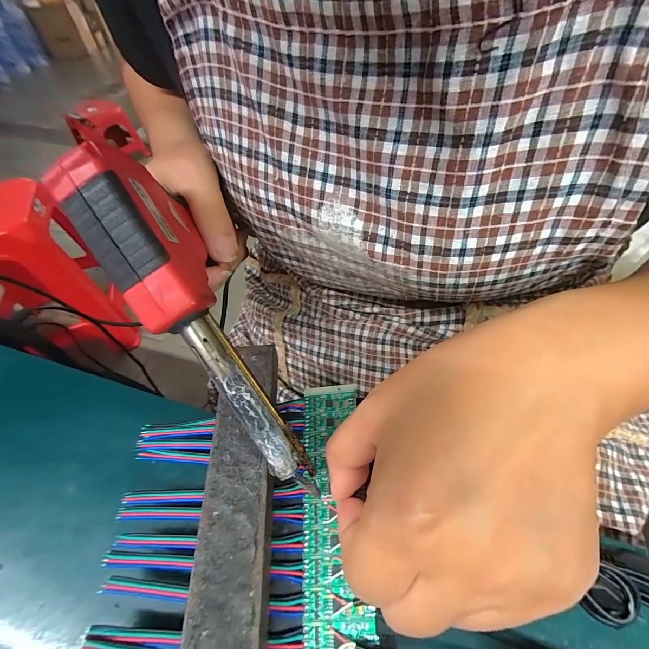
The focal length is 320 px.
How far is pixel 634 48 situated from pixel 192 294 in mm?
169

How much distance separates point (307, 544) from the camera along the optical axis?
0.162 meters

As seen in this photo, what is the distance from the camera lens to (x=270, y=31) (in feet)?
0.453

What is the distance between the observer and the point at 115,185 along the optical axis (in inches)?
5.20

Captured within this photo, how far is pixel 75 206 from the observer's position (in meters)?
0.129

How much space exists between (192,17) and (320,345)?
0.203 m

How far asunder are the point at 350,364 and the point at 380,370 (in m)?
0.023

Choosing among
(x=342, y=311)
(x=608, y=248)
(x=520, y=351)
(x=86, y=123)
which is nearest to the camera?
(x=520, y=351)

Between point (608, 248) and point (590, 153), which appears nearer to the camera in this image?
point (590, 153)

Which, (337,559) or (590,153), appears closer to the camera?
(590,153)

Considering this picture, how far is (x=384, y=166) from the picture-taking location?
0.456 feet

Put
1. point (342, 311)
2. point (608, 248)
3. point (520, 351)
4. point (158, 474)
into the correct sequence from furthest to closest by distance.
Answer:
point (342, 311)
point (158, 474)
point (608, 248)
point (520, 351)

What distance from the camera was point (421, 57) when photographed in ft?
0.381

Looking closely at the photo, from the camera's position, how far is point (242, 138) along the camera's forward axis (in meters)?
0.169

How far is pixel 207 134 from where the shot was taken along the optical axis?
0.629 feet

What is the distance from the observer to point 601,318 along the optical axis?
0.124m

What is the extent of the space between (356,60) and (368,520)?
170 millimetres

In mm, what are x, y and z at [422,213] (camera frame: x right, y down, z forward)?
(42, -48, 141)

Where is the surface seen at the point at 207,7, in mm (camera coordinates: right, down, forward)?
(-53, -143, 147)

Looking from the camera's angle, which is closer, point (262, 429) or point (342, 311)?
point (262, 429)

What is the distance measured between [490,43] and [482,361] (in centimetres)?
10.4

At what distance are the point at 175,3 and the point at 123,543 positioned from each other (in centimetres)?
26.4

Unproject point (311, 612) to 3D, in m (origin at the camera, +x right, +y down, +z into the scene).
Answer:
(-0.006, 0.130, 0.146)
